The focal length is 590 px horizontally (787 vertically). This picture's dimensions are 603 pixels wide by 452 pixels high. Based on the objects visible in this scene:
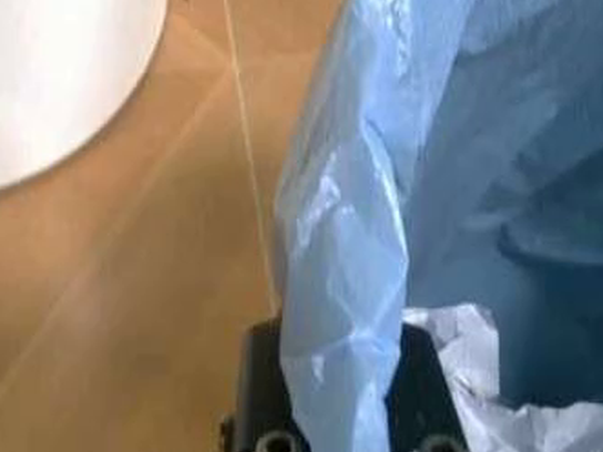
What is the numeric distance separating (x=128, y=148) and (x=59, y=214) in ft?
0.22

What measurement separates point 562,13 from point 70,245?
0.37 meters

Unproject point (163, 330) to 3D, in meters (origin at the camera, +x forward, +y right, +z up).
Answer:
(0.429, -0.102, -0.058)

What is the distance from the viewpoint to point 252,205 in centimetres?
48.0

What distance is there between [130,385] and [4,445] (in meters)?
0.09

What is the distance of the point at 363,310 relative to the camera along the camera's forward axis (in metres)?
0.09

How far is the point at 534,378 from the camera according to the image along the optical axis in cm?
26.0

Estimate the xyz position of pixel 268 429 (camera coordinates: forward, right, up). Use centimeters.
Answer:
(9.4, -0.5, -2.5)

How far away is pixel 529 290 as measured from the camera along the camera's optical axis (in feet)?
0.81

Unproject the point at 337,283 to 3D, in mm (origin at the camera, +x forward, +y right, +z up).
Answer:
(87, 5, -6)

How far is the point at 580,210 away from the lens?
0.22 m

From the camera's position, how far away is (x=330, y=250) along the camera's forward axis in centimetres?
8.9

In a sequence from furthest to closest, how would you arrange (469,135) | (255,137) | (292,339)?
(255,137) > (469,135) > (292,339)

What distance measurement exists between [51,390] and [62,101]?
153 millimetres

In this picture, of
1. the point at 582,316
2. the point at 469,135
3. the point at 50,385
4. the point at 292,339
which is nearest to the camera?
the point at 292,339

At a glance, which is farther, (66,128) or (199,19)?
(199,19)

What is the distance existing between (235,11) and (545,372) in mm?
387

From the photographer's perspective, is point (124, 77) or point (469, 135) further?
point (124, 77)

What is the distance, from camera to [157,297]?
1.436 feet

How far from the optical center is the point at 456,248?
24.0 centimetres

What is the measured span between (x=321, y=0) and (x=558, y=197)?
15.33 inches

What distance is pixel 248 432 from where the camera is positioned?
0.09m

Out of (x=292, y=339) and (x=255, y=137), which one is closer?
(x=292, y=339)
